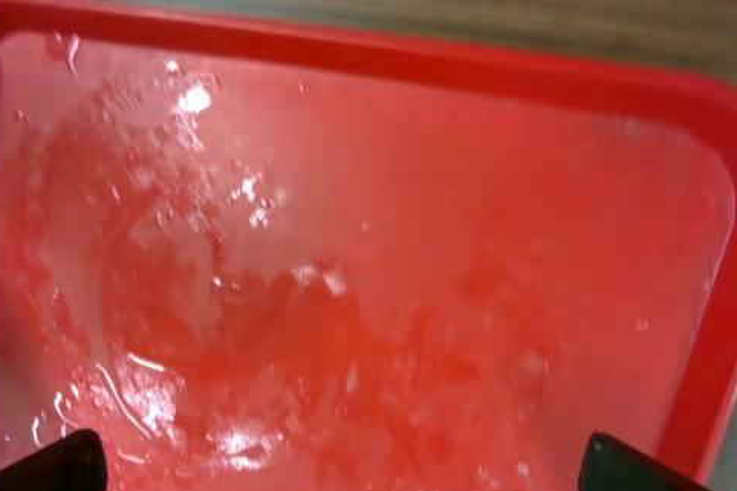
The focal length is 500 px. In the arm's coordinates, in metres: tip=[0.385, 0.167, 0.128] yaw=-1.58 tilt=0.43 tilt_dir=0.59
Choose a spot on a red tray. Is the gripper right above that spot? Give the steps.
Red tray: at (341, 259)
Going straight down, the gripper lands at: (418, 329)
Error right in the picture ≈ -0.035 m
Error up in the picture ≈ 0.032 m
Picture right, in the arm's axes = (cos(yaw), sin(yaw)) = (cos(-1.58), sin(-1.58)) = (-0.009, -1.000)
Picture up, in the arm's axes = (-sin(yaw), cos(yaw)) = (1.000, -0.009)
Move = error right * picture right + error up * picture up = -0.035 * (-0.009, -1.000) + 0.032 * (1.000, -0.009) = (0.032, 0.035) m
Target = tip + move = (0.385, 0.167) + (0.032, 0.035) = (0.417, 0.202) m
Length of the move = sqrt(0.032^2 + 0.035^2) = 0.047 m
Lined up (within 0.02 m)? 0.047 >= 0.02, so no
